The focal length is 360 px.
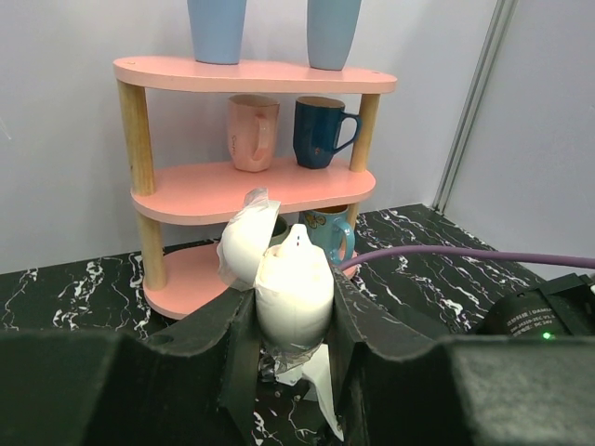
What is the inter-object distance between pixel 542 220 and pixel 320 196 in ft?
1.92

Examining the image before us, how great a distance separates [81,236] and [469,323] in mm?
701

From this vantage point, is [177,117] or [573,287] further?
[177,117]

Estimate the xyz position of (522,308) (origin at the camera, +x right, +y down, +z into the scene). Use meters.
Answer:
(0.144, 0.053, 0.231)

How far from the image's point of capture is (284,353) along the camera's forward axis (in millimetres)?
113

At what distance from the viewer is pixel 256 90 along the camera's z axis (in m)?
0.42

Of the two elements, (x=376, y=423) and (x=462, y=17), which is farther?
(x=462, y=17)

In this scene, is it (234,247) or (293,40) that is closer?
(234,247)

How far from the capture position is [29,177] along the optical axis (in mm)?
560

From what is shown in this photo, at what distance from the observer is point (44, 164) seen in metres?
0.56

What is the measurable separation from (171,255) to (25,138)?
0.922 ft

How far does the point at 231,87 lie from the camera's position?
0.40m

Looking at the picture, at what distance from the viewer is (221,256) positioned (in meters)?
0.11

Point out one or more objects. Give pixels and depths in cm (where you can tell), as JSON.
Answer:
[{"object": "purple cable", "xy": [465, 252]}, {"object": "white charging case", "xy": [296, 288], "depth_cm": 10.2}]

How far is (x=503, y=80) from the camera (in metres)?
0.84

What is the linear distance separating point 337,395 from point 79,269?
2.238 ft

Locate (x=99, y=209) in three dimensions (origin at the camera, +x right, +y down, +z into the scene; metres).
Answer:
(-0.352, -0.030, 0.633)

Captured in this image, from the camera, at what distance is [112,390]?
0.03 meters
